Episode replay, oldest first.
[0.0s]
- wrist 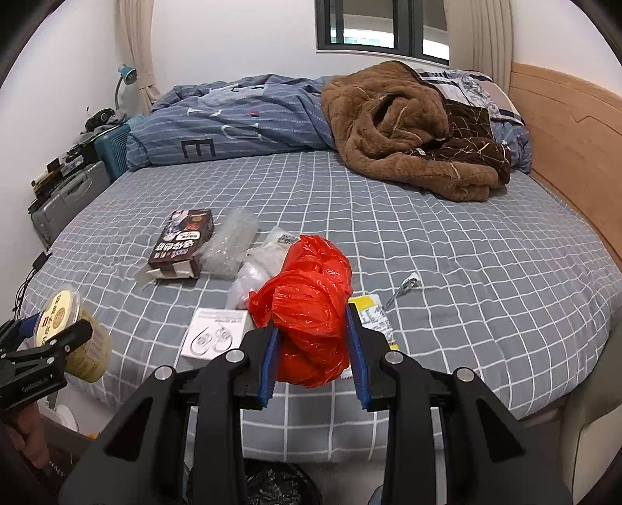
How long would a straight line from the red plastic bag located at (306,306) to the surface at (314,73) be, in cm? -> 126.3
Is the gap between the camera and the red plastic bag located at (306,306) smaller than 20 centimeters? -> yes
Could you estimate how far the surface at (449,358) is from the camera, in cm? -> 25.1
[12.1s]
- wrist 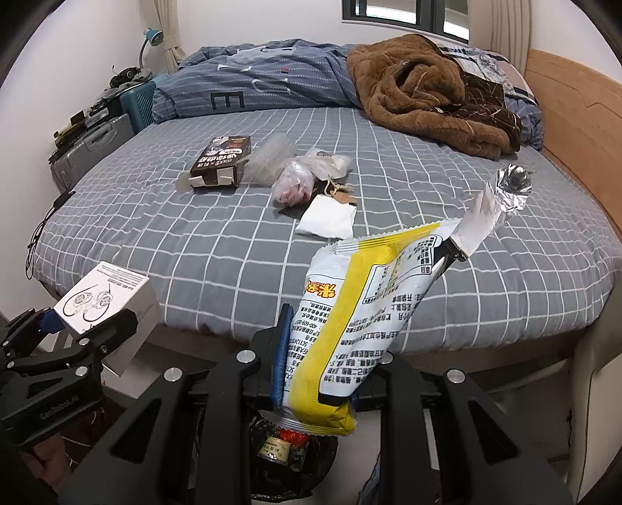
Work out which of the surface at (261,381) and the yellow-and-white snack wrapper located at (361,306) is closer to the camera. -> surface at (261,381)
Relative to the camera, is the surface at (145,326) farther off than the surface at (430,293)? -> no
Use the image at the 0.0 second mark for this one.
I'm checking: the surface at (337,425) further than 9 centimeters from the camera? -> yes
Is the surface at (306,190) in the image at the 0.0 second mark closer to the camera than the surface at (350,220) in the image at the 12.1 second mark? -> no
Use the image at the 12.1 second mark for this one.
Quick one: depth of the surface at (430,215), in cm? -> 34.8
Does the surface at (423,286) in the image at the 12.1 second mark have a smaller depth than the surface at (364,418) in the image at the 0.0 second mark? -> yes
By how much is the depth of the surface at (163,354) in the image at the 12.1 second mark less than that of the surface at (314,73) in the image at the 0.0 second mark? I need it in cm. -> 27.2
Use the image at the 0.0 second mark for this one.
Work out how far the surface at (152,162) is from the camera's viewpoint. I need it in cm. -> 85.7
